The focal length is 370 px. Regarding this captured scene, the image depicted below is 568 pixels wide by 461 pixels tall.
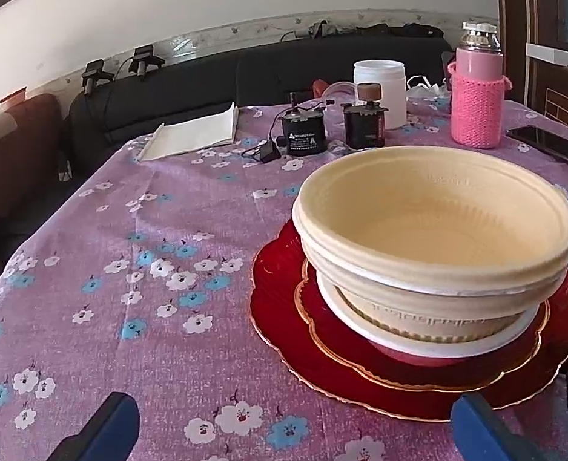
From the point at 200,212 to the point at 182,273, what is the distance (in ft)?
0.334

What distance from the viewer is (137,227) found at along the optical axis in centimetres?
39.7

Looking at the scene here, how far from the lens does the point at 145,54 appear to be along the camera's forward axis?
4.948 feet

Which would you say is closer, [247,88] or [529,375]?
[529,375]

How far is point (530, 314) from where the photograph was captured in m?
0.158

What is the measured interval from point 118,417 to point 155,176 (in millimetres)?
486

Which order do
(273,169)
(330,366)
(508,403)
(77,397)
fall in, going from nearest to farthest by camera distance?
(508,403) < (330,366) < (77,397) < (273,169)

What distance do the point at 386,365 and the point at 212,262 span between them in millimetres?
188

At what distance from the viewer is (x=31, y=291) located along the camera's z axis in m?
0.317

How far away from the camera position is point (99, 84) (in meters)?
1.565

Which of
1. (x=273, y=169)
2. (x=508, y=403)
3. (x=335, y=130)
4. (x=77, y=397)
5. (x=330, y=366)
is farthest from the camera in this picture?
(x=335, y=130)

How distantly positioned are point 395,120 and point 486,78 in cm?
17.4

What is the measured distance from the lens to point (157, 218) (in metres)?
0.400

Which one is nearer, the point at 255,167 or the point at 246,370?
the point at 246,370

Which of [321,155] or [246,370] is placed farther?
[321,155]

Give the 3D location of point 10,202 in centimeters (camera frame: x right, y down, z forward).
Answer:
(-112.4, -16.2, 123.3)

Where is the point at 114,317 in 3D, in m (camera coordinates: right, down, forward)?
(-0.139, 0.067, 0.276)

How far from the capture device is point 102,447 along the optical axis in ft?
0.247

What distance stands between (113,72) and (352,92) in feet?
5.024

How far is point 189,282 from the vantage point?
0.302m

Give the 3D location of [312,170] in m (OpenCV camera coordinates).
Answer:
(0.035, -0.075, 0.461)

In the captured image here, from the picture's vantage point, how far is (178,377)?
217mm

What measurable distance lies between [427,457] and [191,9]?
1.878 meters
